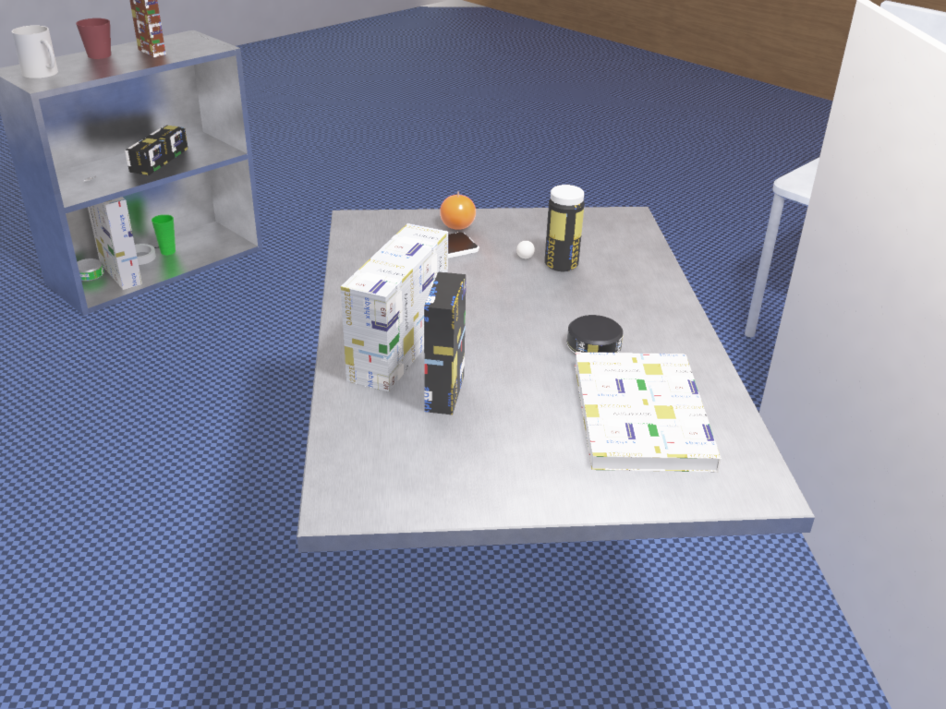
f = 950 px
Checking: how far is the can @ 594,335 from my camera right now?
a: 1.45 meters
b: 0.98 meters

a

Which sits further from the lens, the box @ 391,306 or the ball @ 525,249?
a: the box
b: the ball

b

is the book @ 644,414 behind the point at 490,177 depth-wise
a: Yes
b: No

b

